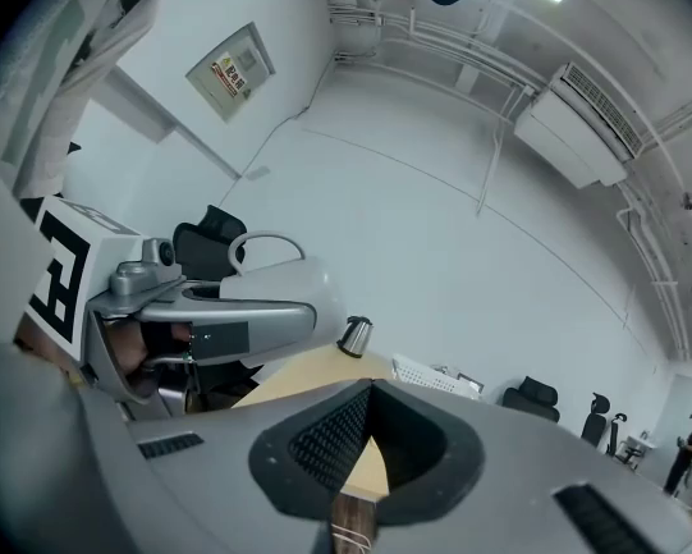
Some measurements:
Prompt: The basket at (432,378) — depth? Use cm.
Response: 61.4

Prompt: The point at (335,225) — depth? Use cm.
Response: 141.9

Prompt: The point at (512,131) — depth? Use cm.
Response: 125.5

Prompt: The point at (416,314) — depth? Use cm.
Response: 128.6

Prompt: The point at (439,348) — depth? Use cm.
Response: 124.0

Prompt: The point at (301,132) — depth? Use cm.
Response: 154.4

